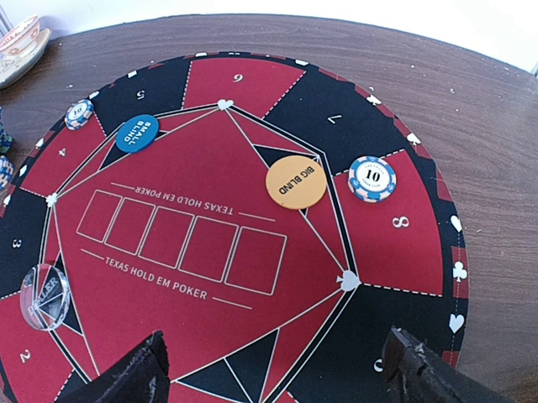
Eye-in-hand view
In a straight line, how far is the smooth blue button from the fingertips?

Approximately 24.9 cm

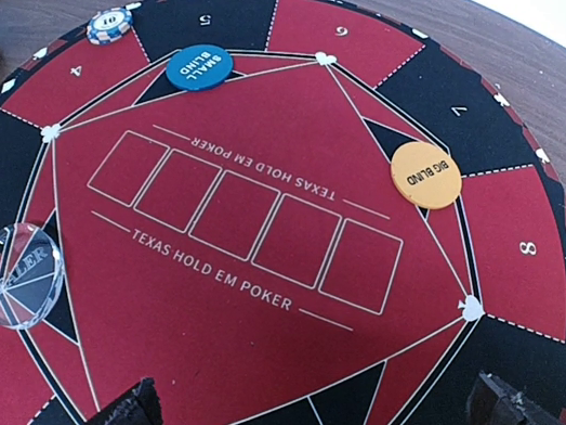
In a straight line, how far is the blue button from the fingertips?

Approximately 22.9 cm

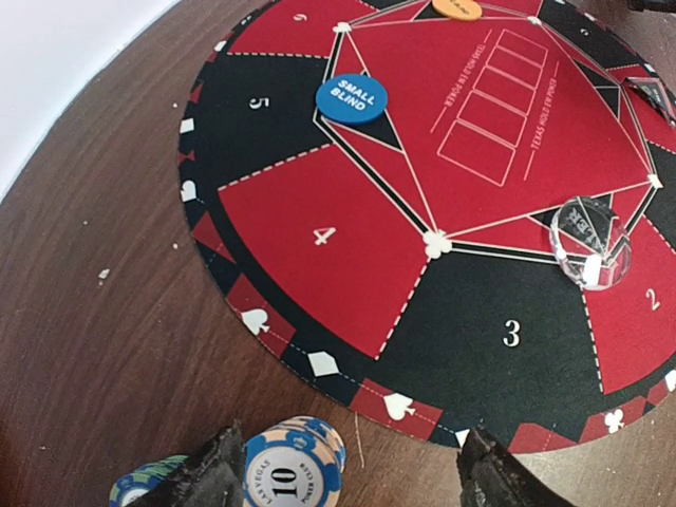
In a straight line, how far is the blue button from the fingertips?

Approximately 20.8 cm

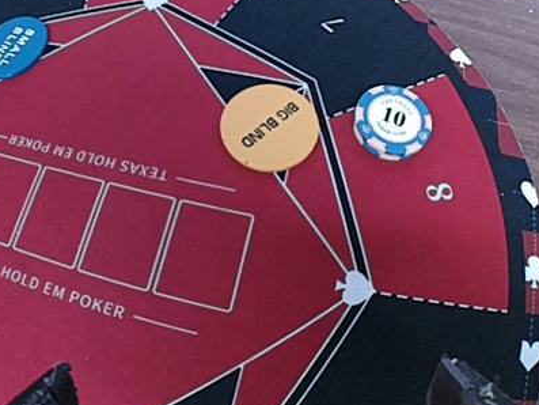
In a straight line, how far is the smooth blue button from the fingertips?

Approximately 25.0 cm

